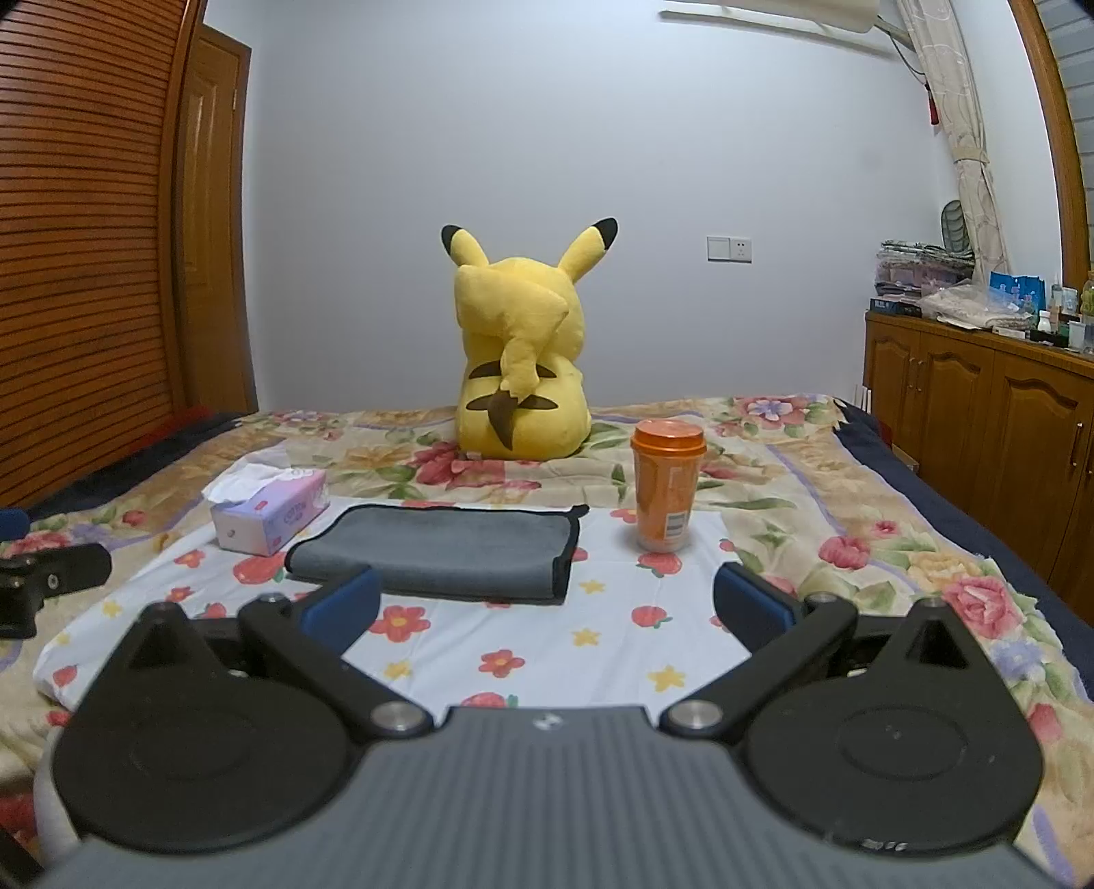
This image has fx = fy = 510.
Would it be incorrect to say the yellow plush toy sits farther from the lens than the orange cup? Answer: No
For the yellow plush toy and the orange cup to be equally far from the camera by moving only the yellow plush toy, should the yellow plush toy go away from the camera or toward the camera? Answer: Toward the camera
